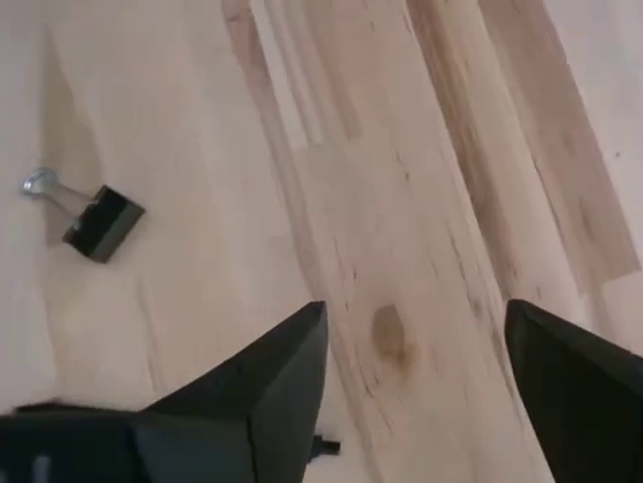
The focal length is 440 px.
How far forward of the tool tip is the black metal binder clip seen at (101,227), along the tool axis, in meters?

It's 0.095 m.

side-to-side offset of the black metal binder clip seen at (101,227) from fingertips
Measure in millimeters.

Close to 141 mm to the left.

